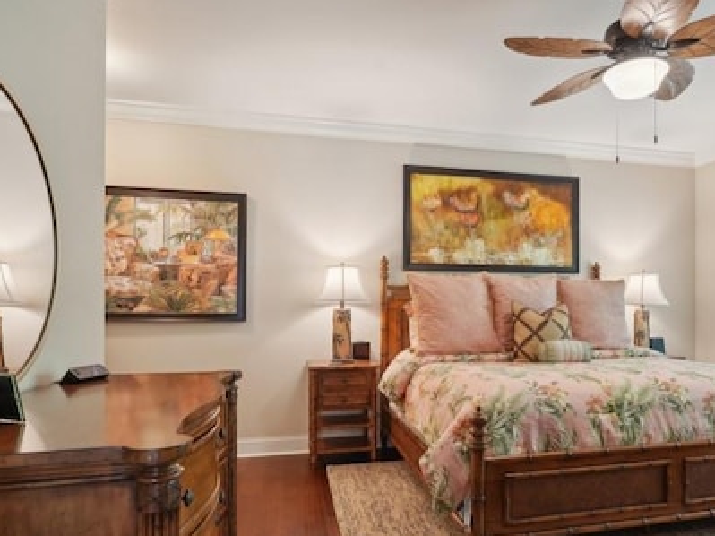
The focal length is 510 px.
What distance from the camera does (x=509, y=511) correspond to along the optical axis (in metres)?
2.00

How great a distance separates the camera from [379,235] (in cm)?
416

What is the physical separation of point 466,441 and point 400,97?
2477 millimetres

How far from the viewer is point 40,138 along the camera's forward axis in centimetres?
180

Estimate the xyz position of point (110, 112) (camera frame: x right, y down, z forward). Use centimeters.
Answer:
(-172, -109, 398)

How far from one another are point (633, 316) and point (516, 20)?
9.53ft

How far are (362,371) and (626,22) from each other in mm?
2586

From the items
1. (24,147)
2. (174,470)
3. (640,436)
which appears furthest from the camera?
(640,436)

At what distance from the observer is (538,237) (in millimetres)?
4305

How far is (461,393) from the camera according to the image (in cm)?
236

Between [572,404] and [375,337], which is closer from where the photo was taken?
[572,404]

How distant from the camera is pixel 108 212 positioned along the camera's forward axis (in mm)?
3884

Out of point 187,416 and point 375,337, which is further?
point 375,337

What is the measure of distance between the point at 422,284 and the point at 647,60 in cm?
194

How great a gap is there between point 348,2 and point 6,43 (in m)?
1.46

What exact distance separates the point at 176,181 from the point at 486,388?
2.86 metres

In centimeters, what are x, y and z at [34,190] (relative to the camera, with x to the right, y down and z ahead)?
(-95, -22, 168)

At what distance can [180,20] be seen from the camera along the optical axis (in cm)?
285

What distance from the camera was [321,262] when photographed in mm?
4089

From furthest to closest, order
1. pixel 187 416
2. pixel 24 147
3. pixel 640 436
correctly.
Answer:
pixel 640 436
pixel 24 147
pixel 187 416

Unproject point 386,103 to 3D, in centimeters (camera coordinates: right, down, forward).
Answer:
(23, -116, 373)

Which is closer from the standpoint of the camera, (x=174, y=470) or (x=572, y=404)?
(x=174, y=470)

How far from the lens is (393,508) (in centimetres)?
274
